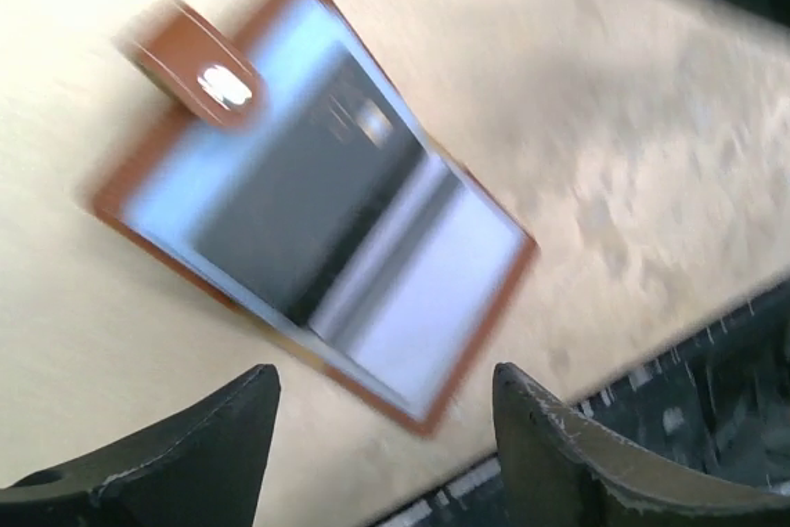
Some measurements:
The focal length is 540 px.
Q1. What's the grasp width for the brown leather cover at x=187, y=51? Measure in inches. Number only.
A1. 0.8

